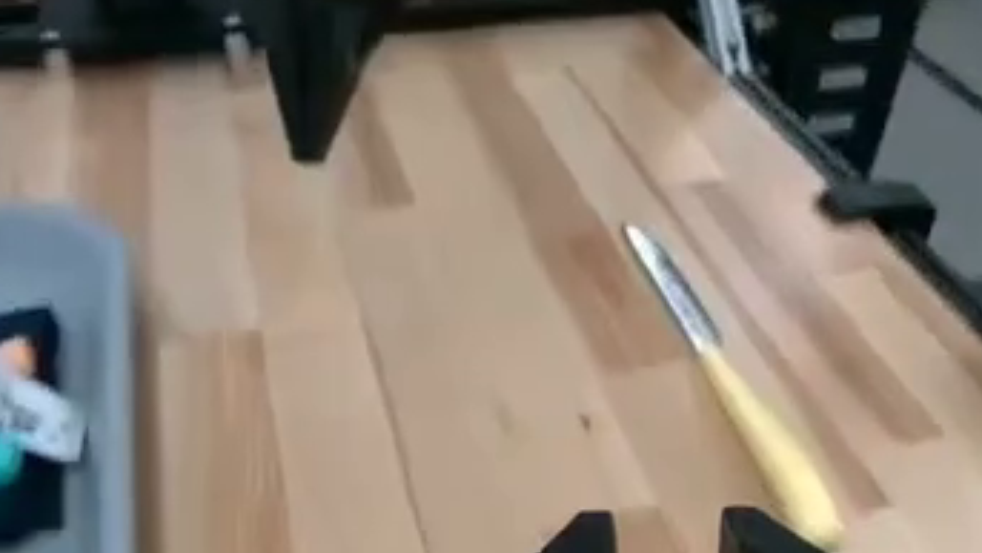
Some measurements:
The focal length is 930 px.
- In a left-right mirrored copy of the photo, which side of the handle at x=794, y=479 is the white tag at x=4, y=399 on, right or left?
[1] right [2] left
- [1]
- Claim one: the white tag at x=4, y=399 sits left of the handle at x=794, y=479. Claim two: the white tag at x=4, y=399 sits right of the handle at x=794, y=479. Which claim is false, the first claim or the second claim?
[1] the first claim [2] the second claim
- [2]
